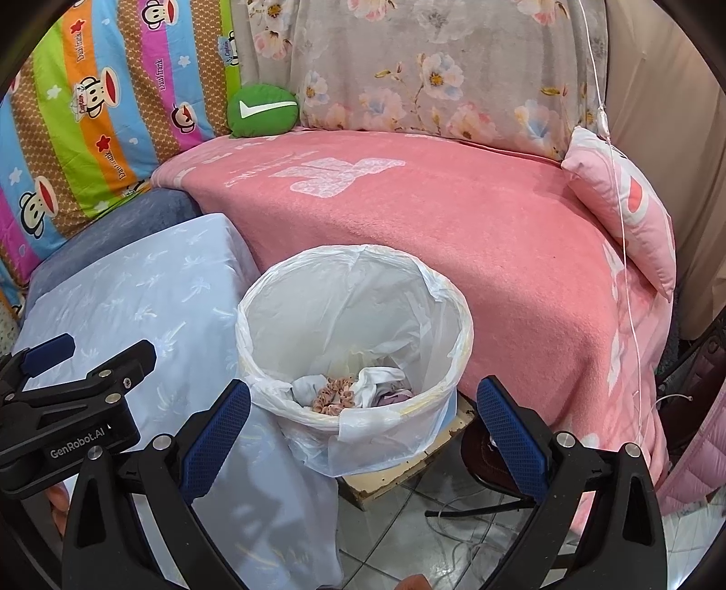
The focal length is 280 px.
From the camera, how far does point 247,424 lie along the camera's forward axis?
0.678 feet

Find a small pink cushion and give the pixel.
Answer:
[626, 204]

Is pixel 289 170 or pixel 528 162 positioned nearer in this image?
pixel 289 170

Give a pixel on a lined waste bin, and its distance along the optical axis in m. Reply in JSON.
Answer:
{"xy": [354, 327], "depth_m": 0.445}

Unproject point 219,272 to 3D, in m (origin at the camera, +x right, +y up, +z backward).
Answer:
(-0.211, 0.047, -0.367)

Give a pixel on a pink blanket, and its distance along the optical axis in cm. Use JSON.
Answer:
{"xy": [454, 236], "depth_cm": 34.7}

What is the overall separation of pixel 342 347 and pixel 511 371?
0.271 meters

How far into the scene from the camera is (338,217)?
0.403 meters

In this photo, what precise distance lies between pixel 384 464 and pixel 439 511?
0.688 meters

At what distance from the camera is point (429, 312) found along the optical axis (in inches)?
13.82

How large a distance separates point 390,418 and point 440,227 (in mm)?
267

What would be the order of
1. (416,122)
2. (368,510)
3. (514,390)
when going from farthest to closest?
(416,122) > (368,510) > (514,390)

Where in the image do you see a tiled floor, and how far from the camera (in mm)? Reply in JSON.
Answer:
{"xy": [408, 544], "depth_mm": 617}

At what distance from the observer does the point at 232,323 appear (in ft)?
0.963

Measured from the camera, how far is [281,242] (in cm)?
50.1

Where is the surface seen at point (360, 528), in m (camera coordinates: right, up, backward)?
(-0.016, -0.690, -0.667)

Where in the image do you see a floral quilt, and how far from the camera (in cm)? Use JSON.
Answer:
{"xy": [431, 67], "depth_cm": 64.8}

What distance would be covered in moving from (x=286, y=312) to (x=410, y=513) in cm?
76.1

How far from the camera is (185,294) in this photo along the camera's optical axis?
334mm

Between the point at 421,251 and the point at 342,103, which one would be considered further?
the point at 342,103

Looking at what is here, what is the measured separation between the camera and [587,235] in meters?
0.366

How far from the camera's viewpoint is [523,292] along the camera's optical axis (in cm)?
28.5
